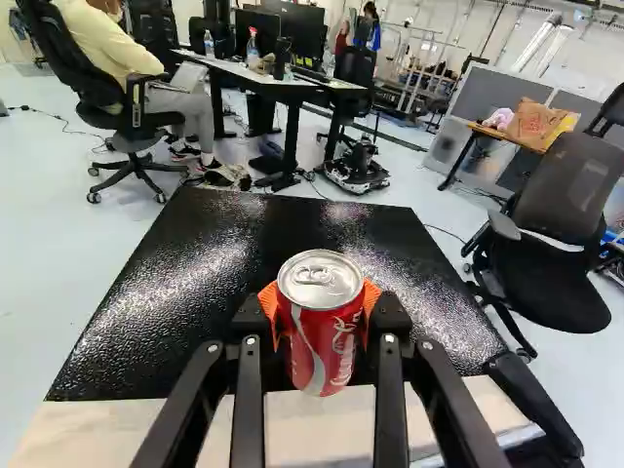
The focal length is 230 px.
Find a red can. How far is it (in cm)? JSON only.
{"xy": [322, 346], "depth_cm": 14.2}
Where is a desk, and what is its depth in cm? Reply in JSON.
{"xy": [249, 79], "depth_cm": 141.5}
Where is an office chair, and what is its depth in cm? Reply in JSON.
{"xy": [575, 204], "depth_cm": 101.7}
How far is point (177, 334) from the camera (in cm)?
21.8
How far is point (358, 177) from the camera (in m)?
2.23
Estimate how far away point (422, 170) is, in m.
3.16
